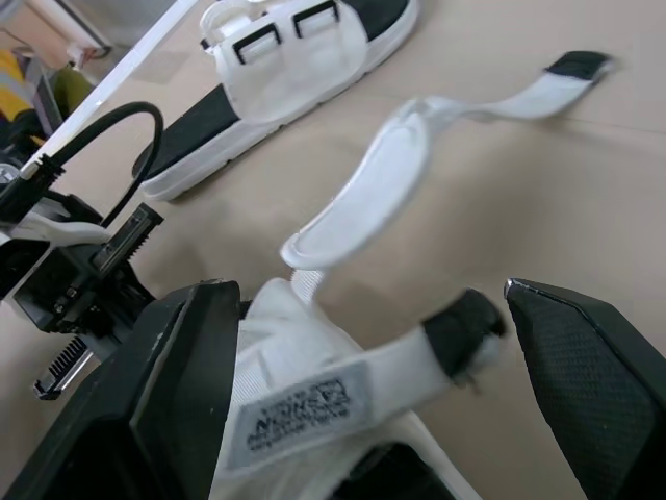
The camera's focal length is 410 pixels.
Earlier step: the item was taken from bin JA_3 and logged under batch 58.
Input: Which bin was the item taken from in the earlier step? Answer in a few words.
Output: Bin JA_3
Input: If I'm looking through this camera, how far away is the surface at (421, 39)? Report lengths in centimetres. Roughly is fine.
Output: 29
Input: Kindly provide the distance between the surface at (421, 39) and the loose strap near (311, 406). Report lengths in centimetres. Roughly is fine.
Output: 28
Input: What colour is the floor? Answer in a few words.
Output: Beige
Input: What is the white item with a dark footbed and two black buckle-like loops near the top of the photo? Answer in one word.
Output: Sandal
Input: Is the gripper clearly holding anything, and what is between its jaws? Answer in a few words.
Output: Not clearly; a white strap is between them
